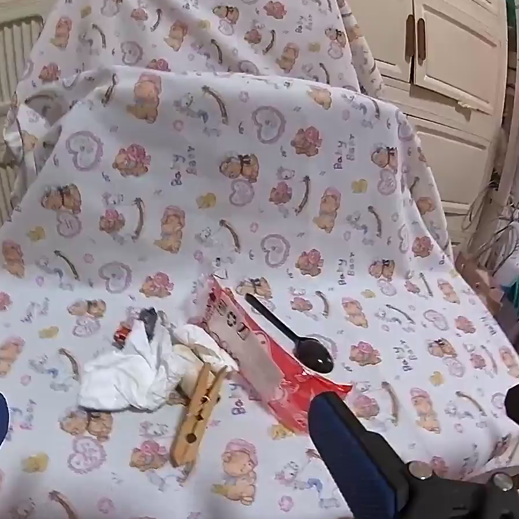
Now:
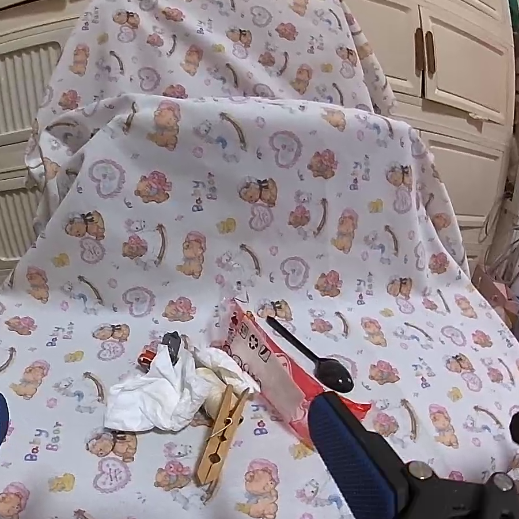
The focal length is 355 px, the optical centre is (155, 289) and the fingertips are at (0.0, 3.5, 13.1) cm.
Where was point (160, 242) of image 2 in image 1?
[138, 216]
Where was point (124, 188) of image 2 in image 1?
[102, 160]
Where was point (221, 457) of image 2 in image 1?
[197, 437]
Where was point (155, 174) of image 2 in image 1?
[134, 147]
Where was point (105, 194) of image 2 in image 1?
[82, 167]
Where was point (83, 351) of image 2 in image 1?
[58, 327]
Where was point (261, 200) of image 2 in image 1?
[242, 176]
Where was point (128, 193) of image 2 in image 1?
[105, 166]
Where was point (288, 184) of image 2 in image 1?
[271, 160]
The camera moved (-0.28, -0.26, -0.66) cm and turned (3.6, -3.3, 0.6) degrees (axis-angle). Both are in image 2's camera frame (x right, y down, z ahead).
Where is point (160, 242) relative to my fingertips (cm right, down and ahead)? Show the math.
Match in image 1: (138, 216)
Lens distortion: small
Without the rotation = (138, 216) rotated by (-3.6, 3.3, -0.6) degrees = (158, 239)
Shift in y = 239 - 242 = -3 px, too small to triangulate
Depth by eye ≈ 34.0 cm
Right of the camera = (x - centre x) × depth / focal length = (160 - 155) × 34.0 / 355 = 0.5 cm
Down from the camera = (y - centre y) × depth / focal length = (242 - 289) × 34.0 / 355 = -4.5 cm
From the fingertips = (right, down, depth) - fingertips = (0.5, -4.5, 34.0) - (0.0, 3.5, 13.1) = (0.5, -8.0, 20.9) cm
Between the fingers? no
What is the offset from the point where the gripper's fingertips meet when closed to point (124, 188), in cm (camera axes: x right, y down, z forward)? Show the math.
Match in image 1: (102, 160)
Lens distortion: small
Without the rotation = (102, 160) rotated by (-3.6, 3.3, -0.6) degrees = (122, 186)
Shift in x = 122 - 124 = -2 px, too small to triangulate
Depth by eye ≈ 31.4 cm
Right of the camera ≈ -2.9 cm
Down from the camera ≈ -9.2 cm
From the fingertips = (right, down, depth) - fingertips = (-2.9, -9.2, 31.4) - (0.0, 3.5, 13.1) = (-2.9, -12.7, 18.3) cm
Between the fingers? no
